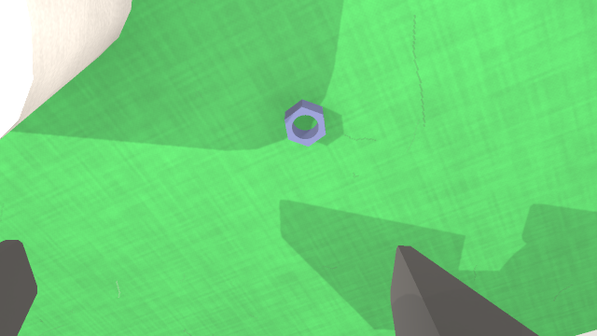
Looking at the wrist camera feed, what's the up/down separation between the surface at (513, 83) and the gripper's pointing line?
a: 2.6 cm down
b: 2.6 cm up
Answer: b: 2.6 cm up
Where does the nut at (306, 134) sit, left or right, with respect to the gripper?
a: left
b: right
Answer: b: right
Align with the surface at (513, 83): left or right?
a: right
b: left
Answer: a: right
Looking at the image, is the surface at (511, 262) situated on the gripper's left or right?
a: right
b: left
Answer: a: right
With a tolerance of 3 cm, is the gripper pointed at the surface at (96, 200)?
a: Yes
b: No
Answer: b: No
